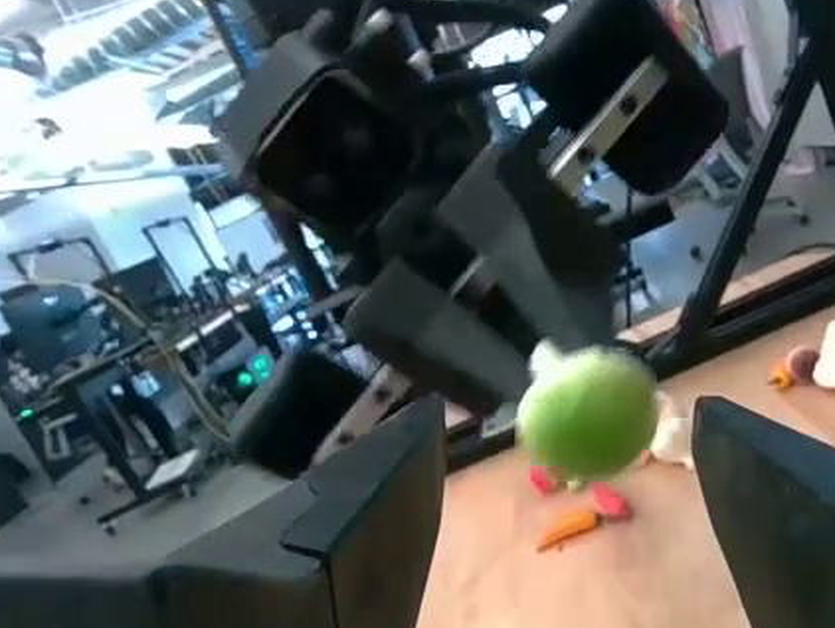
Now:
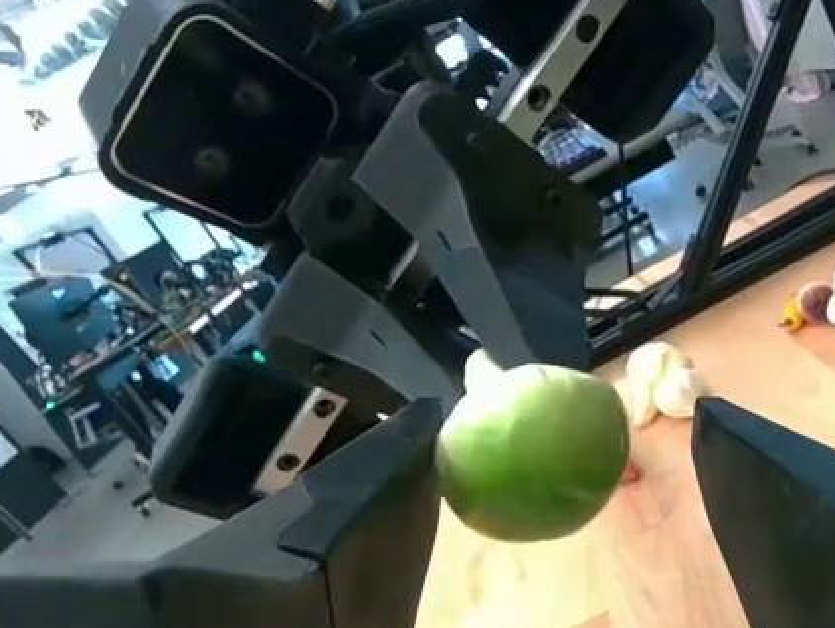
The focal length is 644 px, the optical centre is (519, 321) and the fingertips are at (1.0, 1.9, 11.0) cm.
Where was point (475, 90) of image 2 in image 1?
[536, 147]
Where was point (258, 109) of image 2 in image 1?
[359, 147]
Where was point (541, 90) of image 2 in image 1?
[587, 150]
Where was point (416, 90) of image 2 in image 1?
[493, 145]
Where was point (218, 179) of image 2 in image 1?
[324, 198]
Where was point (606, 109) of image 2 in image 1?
[633, 170]
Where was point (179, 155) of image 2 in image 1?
[295, 177]
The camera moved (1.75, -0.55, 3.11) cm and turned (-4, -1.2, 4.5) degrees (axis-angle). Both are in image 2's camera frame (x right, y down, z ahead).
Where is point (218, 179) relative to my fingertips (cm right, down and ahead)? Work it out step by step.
Same point in image 1: (324, 198)
Lens distortion: small
Corrected for the turn = (324, 198) rotated by (4, 1.2, -4.5) degrees = (325, 167)
Disparity in x = 325 - 218 = 107 px
Pixels from centre = 325 - 519 = -194 px
Depth = (focal length * move right - pixels from centre * move ahead) / disparity = (644 * 1.75 - (-194) * 3.11) / 107 = (1127 - (-603.34)) / 107 = 1730.34 / 107 = 16.2 cm
Right of the camera = (x - centre x) * depth / focal length = (218 - 519) * 16.2 / 644 = -7.6 cm
Down from the camera = (y - centre y) * depth / focal length = (179 - 321) * 16.2 / 644 = -3.6 cm
From the fingertips = (right, down, depth) - fingertips = (-7.6, -3.6, 16.2) - (1.0, 1.9, 11.0) = (-8.6, -5.5, 5.2) cm
If I closed now, would that point be between the fingertips? no
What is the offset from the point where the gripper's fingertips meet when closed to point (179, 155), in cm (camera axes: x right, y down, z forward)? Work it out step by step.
Same point in image 1: (295, 177)
Lens distortion: small
Corrected for the turn = (295, 177) rotated by (4, 1.2, -4.5) degrees = (294, 148)
Disparity in x = 294 - 179 = 115 px
Pixels from centre = 294 - 519 = -225 px
Depth = (focal length * move right - pixels from centre * move ahead) / disparity = (644 * 1.75 - (-225) * 3.11) / 115 = (1127 - (-699.75)) / 115 = 1826.75 / 115 = 15.9 cm
Right of the camera = (x - centre x) * depth / focal length = (179 - 519) * 15.9 / 644 = -8.4 cm
Down from the camera = (y - centre y) * depth / focal length = (155 - 321) * 15.9 / 644 = -4.1 cm
From the fingertips = (right, down, depth) - fingertips = (-8.4, -4.1, 15.9) - (1.0, 1.9, 11.0) = (-9.4, -6.0, 4.9) cm
If I closed now, would that point be between the fingertips? no
